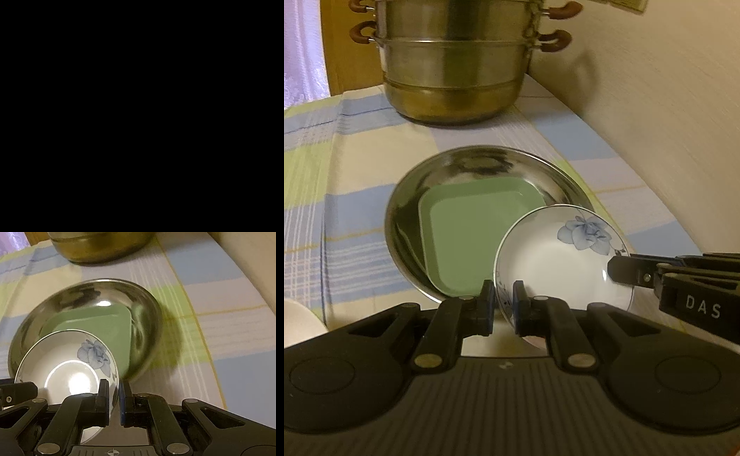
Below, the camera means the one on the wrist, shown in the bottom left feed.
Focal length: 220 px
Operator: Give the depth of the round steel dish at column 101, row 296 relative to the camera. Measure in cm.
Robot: 32.8 centimetres.
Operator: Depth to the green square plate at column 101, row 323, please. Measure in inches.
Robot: 12.6 inches.
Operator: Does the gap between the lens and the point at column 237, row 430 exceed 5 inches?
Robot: Nope.
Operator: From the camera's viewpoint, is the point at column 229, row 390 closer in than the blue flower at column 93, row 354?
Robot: Nope.
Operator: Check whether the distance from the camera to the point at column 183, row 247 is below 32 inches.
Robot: Yep.
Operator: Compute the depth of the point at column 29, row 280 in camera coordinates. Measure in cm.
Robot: 46.2 centimetres.
